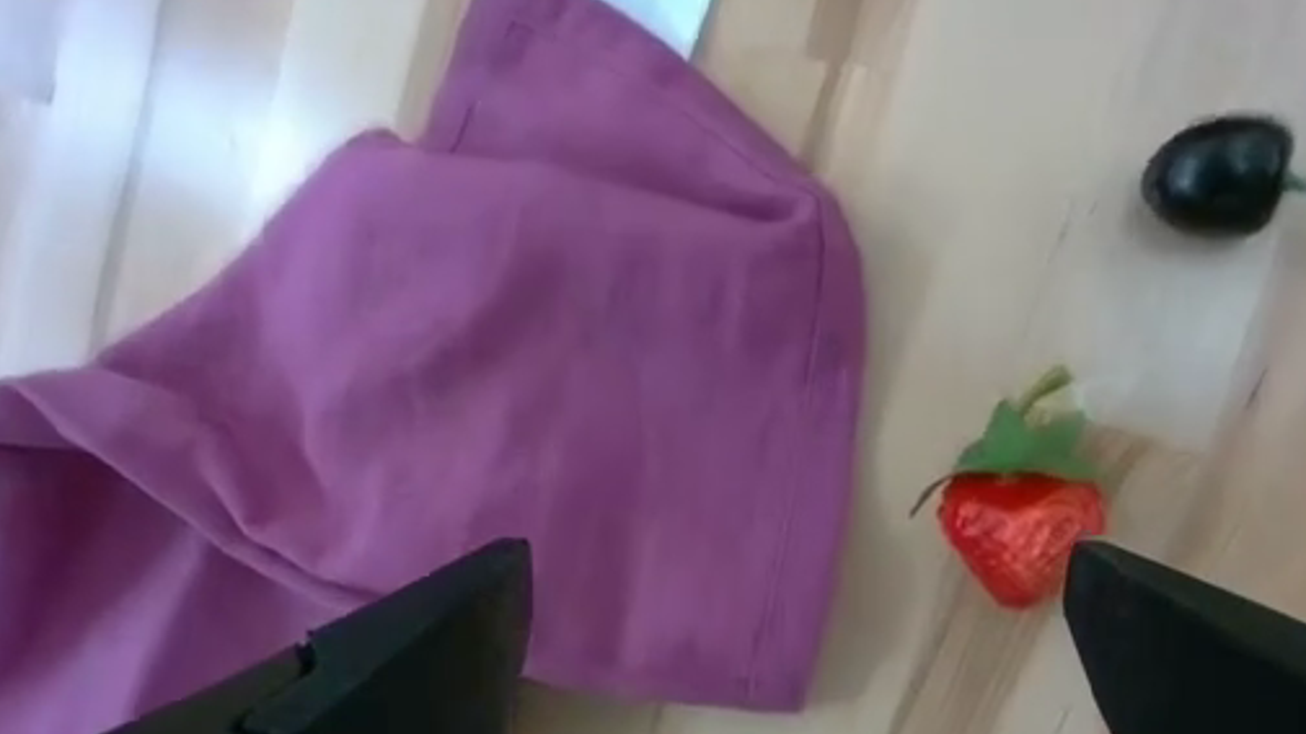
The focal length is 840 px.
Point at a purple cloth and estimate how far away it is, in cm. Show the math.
Pixel: (409, 399)
Edges: (88, 361), (865, 323)
Size in the image = sqrt((865 - 88)^2 + (361 - 323)^2) = 778 px
True size: about 20.8 cm
Distance = focal length * true size / size in the image = 840 * 20.8 / 778 = 22.5 cm
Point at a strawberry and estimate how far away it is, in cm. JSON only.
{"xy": [1025, 518], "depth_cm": 17.5}
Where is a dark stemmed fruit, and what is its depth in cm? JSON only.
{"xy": [1216, 174], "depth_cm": 17.0}
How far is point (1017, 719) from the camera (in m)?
0.201
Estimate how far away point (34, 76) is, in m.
0.280
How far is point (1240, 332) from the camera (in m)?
0.188
